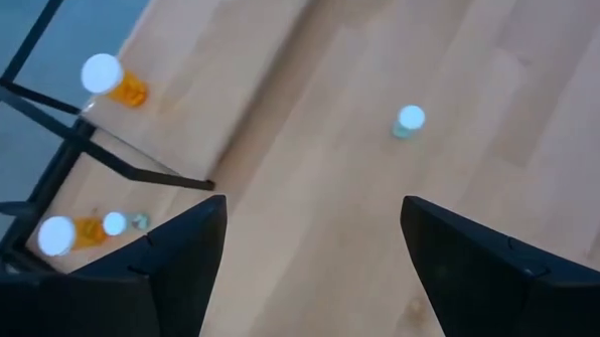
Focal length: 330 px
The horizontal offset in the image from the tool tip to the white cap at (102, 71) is 21 cm left.
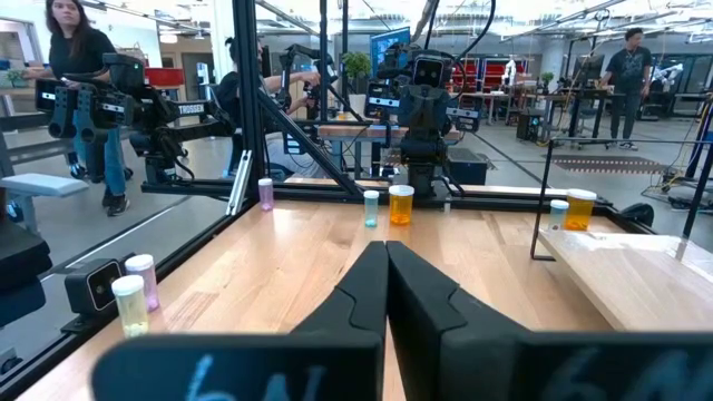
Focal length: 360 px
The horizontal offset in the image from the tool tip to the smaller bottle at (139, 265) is 25 cm left.
